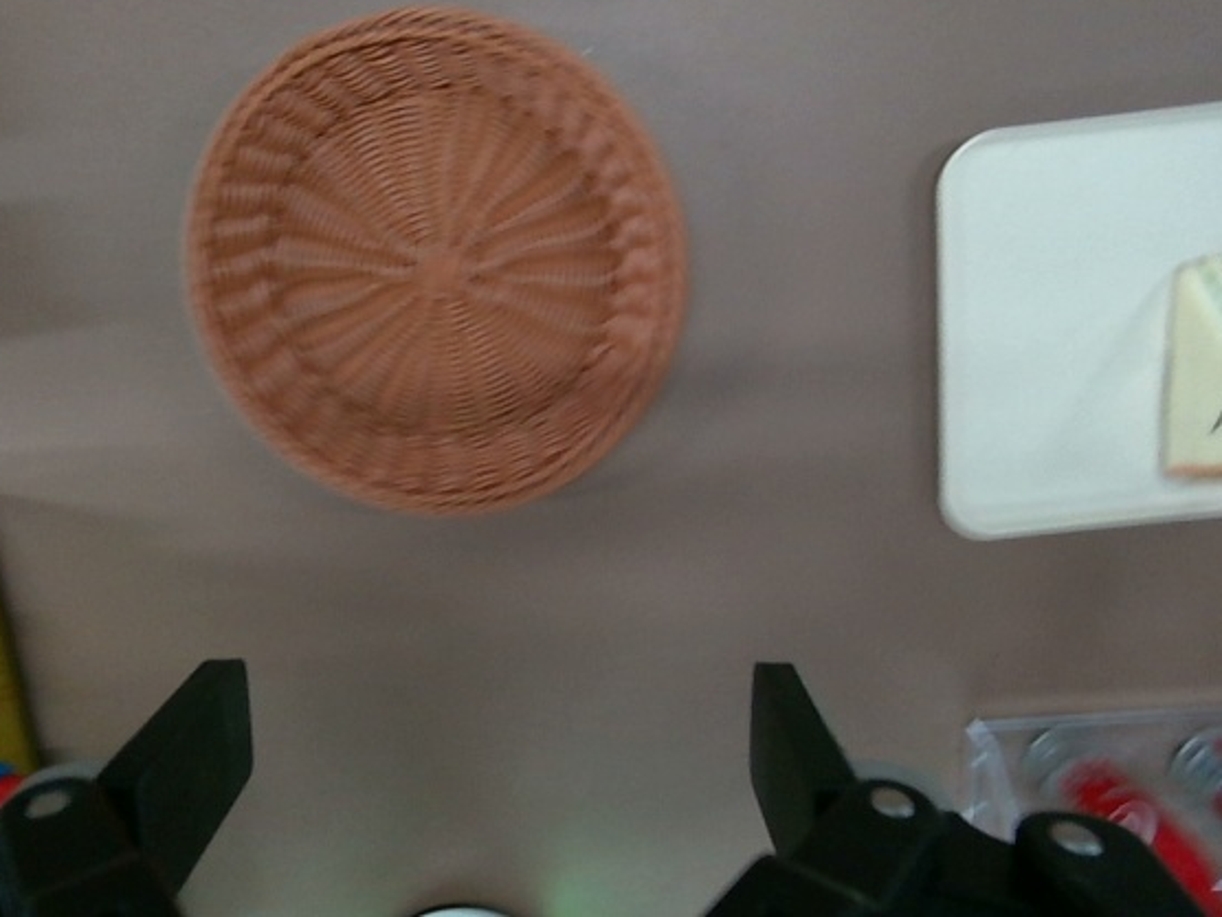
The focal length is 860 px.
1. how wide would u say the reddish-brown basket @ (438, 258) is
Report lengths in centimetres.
It's about 28.8 cm across.
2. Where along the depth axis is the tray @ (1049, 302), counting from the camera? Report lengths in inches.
It's about 21.6 in away.
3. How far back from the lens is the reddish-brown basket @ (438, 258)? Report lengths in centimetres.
It's 54.0 cm away.
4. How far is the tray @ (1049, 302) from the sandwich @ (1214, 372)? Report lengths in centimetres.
Best guess: 12.3 cm.
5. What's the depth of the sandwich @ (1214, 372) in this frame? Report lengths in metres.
Close to 0.557 m.
